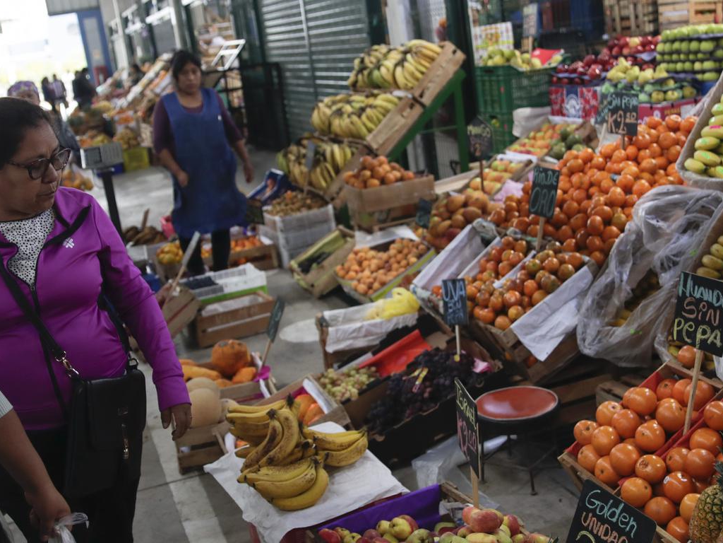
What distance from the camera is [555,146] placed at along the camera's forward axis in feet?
19.2

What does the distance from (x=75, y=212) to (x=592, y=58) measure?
595 centimetres

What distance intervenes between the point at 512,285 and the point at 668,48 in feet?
10.1

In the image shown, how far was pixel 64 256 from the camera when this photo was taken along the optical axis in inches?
81.9

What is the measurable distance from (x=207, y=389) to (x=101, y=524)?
154 centimetres

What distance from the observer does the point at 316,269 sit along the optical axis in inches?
250

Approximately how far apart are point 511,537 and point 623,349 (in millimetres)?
1385

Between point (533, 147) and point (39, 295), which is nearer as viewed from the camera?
point (39, 295)

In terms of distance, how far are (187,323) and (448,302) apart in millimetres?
2300

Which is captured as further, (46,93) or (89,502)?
(46,93)

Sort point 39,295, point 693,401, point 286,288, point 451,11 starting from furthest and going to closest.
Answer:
1. point 451,11
2. point 286,288
3. point 693,401
4. point 39,295

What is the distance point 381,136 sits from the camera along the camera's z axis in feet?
22.2

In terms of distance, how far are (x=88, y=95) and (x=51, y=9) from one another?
65.3 feet

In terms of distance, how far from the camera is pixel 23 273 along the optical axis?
6.70 feet

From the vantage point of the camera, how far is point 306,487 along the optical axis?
8.52 ft

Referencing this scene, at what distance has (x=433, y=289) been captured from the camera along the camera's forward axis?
4.19 m

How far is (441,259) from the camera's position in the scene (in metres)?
4.61

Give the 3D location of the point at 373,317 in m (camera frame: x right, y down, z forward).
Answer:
(0.07, 0.25, 4.45)

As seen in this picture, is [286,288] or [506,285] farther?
[286,288]

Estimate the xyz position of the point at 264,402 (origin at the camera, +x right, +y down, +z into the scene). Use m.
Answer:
(-0.45, 0.61, 3.77)

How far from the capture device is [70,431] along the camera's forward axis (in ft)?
6.82

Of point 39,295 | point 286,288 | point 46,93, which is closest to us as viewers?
point 39,295

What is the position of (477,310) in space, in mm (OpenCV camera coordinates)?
(551, 183, 3865)
